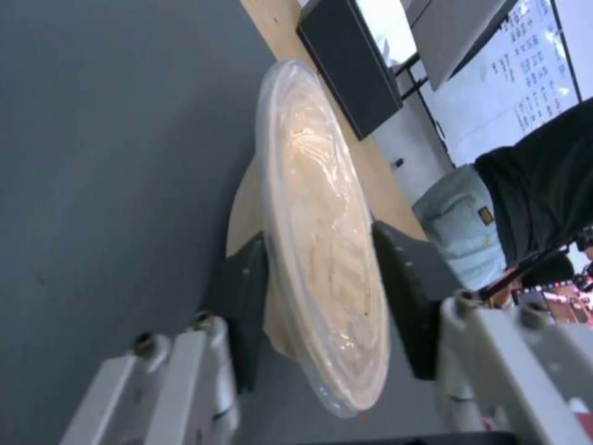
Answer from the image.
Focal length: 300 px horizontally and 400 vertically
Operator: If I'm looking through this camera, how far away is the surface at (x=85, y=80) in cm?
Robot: 16.3
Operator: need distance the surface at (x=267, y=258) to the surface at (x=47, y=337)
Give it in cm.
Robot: 8.6
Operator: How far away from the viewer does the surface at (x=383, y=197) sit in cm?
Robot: 58.5
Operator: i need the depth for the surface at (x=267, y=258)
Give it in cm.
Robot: 12.2
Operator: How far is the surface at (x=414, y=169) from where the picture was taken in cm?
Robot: 286.3
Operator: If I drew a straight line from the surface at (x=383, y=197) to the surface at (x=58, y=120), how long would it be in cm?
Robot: 52.4
